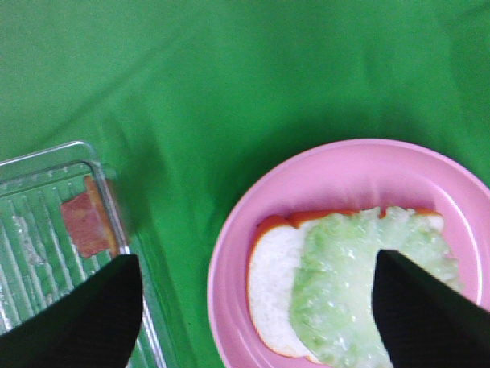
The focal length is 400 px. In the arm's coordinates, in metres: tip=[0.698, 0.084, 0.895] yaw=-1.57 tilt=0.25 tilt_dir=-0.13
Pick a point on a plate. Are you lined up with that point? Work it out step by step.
Plate: at (355, 175)
Going straight down, the gripper lands at: (244, 202)
Offset right in the image ≈ 0.076 m
Offset up in the image ≈ 0.016 m
Image right, in the arm's axes = (cos(yaw), sin(yaw)) = (cos(-1.57), sin(-1.57)) = (0.001, -1.000)
Image up, in the arm's axes = (-sin(yaw), cos(yaw)) = (1.000, 0.001)
Move = offset right × image right + offset up × image up = 0.076 × (0.001, -1.000) + 0.016 × (1.000, 0.001) = (0.016, -0.076) m
New position = tip + move = (0.698, 0.084) + (0.016, -0.076) = (0.714, 0.008) m
Length of the move = √(0.016² + (-0.076)²) = 0.078 m
Lined up (within 0.02 m)? 0.078 ≥ 0.02, so no
